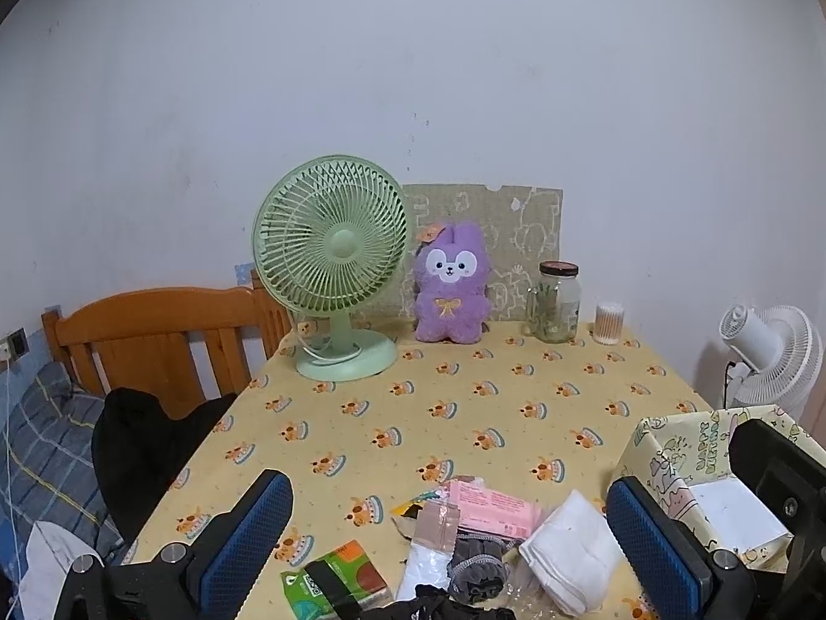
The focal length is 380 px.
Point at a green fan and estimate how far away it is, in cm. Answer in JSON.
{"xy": [333, 228], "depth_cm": 41.5}
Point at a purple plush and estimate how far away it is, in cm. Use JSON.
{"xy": [451, 267], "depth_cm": 64.2}
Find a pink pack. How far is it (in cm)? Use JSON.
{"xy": [486, 510], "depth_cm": 28.1}
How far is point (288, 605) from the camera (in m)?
0.227
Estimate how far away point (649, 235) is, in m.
0.697
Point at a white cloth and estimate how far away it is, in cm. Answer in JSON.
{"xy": [574, 552], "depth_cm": 23.1}
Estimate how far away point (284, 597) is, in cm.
23.4
